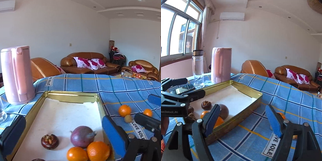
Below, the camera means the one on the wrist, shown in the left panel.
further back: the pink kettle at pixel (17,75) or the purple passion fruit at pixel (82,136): The pink kettle.
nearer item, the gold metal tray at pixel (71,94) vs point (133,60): The gold metal tray at pixel (71,94).
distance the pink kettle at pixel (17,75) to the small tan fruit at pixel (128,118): 0.364 m.
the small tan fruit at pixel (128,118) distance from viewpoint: 0.250 m.
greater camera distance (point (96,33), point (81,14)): Point (96,33).
